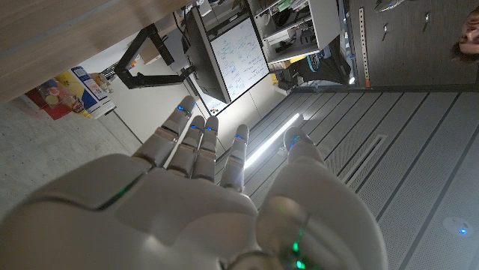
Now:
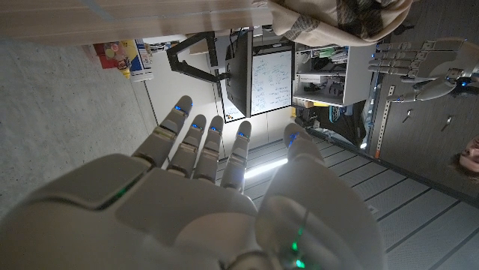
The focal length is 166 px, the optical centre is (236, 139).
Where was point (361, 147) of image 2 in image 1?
[350, 83]
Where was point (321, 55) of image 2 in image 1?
[280, 9]
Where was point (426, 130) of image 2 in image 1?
[407, 38]
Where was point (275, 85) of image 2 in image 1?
[247, 59]
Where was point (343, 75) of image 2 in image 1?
[310, 19]
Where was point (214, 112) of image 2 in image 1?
[199, 113]
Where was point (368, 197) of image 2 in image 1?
[373, 128]
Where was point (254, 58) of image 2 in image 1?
[215, 40]
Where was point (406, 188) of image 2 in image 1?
[405, 103]
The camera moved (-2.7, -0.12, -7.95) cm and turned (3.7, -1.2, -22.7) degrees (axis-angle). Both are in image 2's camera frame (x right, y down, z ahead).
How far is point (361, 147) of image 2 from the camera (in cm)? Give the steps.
Same point in image 1: (350, 83)
Lens distortion: small
With the camera's turn undone = (350, 83) rotated by (-3.7, 1.2, 22.7) degrees = (365, 142)
Parallax in y = 142 - 147 = -5 px, too small to triangulate
Depth by eye ≈ 255.0 cm
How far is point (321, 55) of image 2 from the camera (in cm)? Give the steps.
Same point in image 1: (280, 9)
Lens distortion: small, but non-square pixels can throw off triangulation
Depth by eye ≈ 235.0 cm
